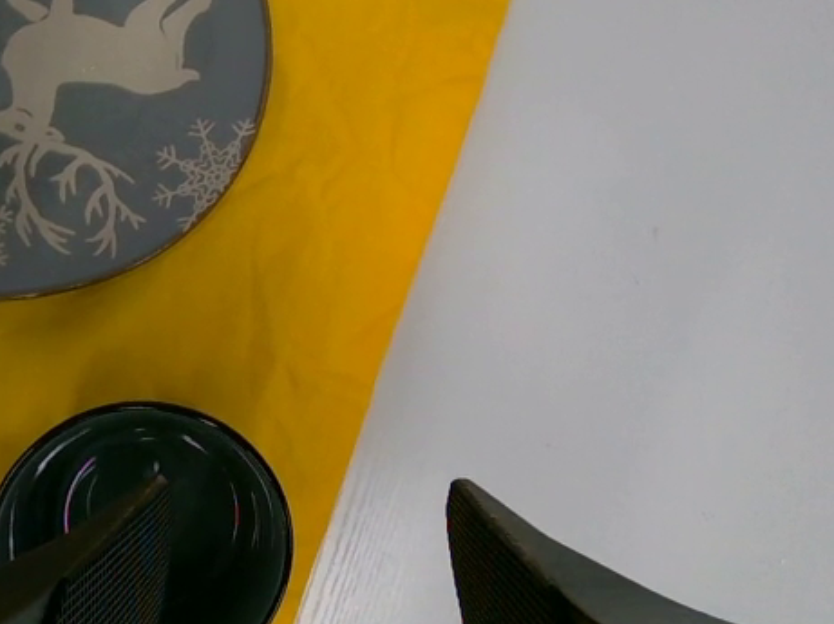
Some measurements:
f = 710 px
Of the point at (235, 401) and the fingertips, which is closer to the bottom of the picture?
the fingertips

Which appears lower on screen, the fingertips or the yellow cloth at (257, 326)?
the fingertips

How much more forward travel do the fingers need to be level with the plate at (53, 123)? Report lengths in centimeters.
18.7

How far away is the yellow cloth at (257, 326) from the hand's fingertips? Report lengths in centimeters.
16.4

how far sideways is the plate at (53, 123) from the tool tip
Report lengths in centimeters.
left 10.5

